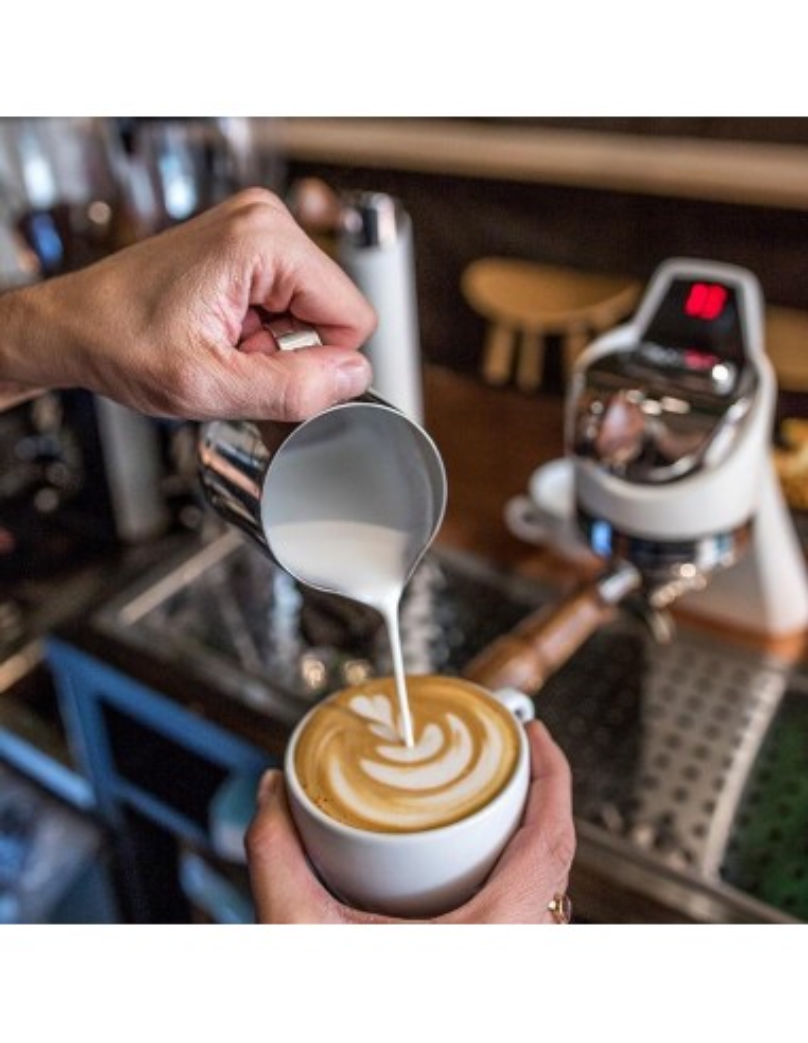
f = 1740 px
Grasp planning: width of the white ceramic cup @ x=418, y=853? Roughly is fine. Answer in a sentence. I'd estimate 4 inches.
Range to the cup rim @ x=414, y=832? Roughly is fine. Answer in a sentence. The cup rim @ x=414, y=832 sits about 27 inches away.
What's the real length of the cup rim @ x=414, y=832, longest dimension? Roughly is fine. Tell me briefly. 4 inches, roughly.
